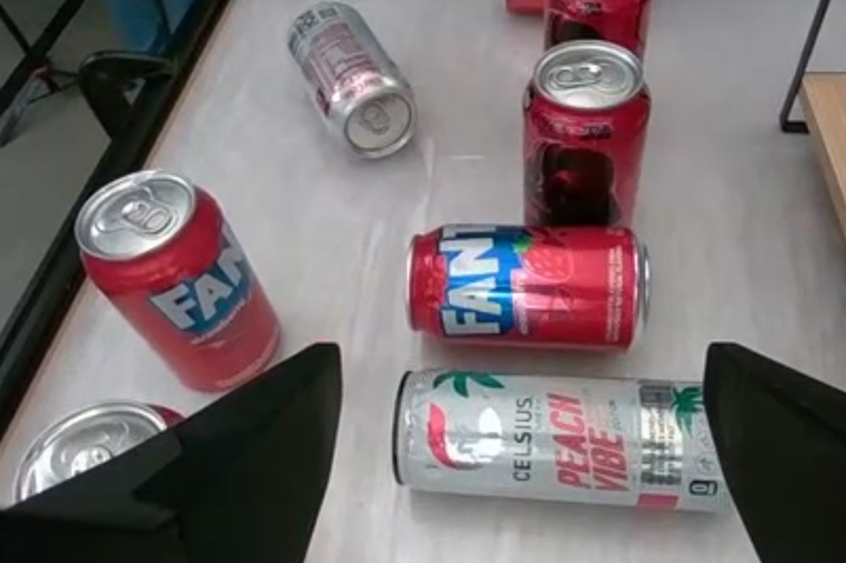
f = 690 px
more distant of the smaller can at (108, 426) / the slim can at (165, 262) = The slim can.
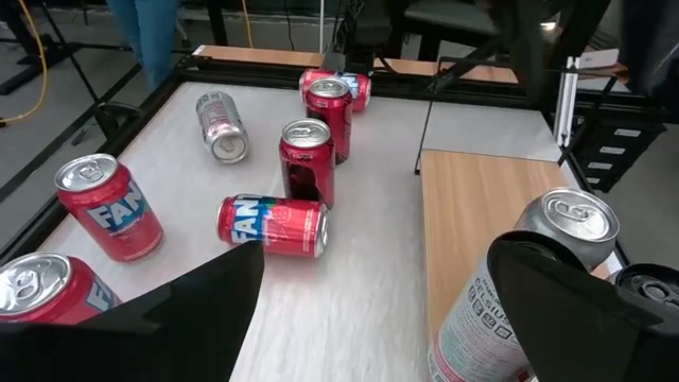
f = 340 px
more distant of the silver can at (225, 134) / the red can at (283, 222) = The silver can.
